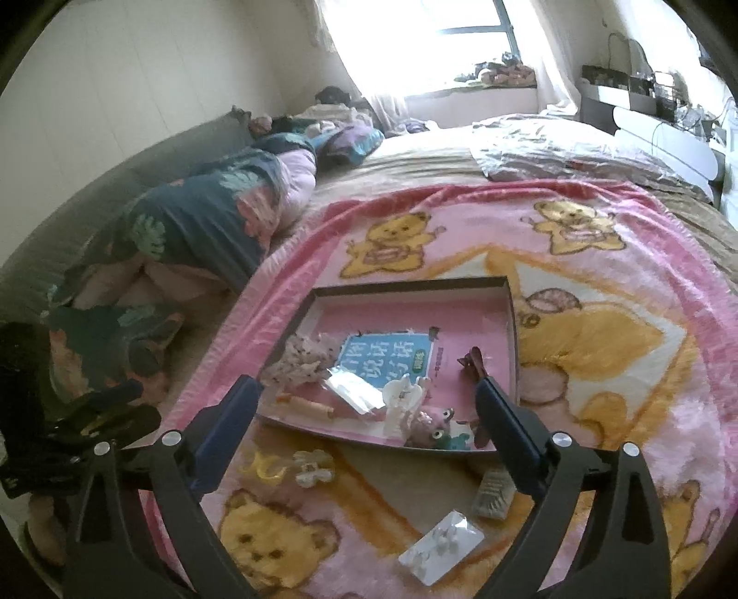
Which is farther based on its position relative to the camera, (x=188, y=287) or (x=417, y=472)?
(x=188, y=287)

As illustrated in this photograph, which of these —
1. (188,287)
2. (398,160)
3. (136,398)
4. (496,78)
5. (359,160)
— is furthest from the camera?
(496,78)

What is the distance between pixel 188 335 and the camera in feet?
1.888

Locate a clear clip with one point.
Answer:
(313,467)

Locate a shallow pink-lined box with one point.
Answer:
(509, 317)

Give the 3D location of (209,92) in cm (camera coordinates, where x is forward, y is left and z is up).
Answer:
(146.0, 119.6, 161.2)

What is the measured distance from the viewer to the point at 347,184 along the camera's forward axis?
1.003 meters

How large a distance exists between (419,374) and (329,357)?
0.389ft

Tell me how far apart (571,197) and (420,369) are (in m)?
0.537

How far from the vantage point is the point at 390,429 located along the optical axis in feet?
0.819

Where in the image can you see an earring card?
(440, 545)

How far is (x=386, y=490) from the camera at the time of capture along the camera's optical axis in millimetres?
225

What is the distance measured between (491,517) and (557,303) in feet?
0.913

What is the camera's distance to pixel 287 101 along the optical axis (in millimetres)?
2231

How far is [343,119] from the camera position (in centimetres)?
187.0

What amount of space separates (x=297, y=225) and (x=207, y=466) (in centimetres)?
82.1

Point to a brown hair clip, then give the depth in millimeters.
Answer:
[475, 362], 268 millimeters

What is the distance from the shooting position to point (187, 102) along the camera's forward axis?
4.290 ft

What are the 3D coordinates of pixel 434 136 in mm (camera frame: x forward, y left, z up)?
(1278, -360, 881)

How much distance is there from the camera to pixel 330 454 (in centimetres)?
27.0
